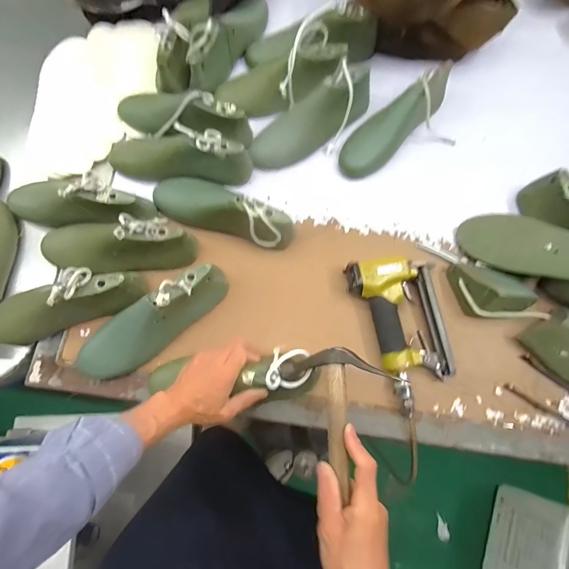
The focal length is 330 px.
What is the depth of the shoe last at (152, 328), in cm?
50.3
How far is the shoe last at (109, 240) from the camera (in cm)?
53.4
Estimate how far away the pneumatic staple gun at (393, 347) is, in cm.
51.1
